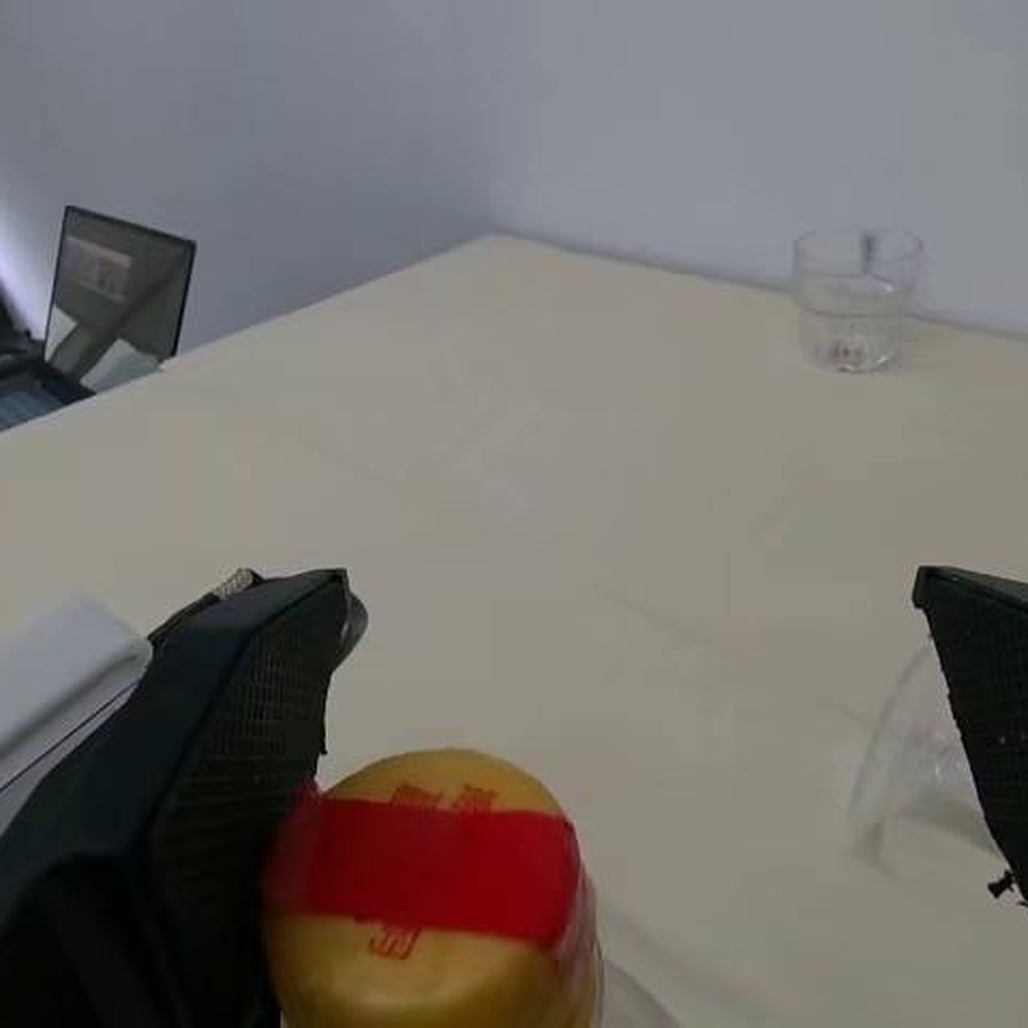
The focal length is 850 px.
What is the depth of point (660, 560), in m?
0.432
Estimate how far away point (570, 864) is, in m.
0.081
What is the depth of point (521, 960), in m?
0.072
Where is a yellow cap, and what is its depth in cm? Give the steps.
Position in the image: (433, 866)
Edge pixels: (264, 888), (590, 888)
Span in the image = 590 - 264 = 326 px
Actual span ≈ 3.1 cm
Depth = focal length × actual span / span in the image = 850 × 3.1 / 326 = 8.1 cm
